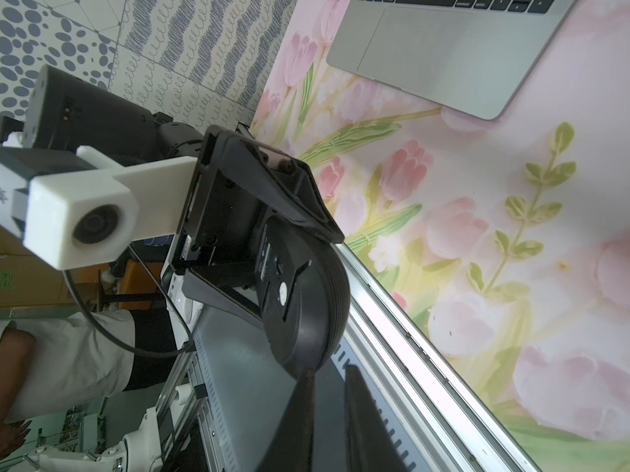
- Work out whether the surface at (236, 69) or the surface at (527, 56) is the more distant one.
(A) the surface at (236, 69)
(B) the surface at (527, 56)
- A
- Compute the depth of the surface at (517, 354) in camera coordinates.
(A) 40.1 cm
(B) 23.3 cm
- B
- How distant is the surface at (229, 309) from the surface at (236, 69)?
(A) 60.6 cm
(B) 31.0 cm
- A
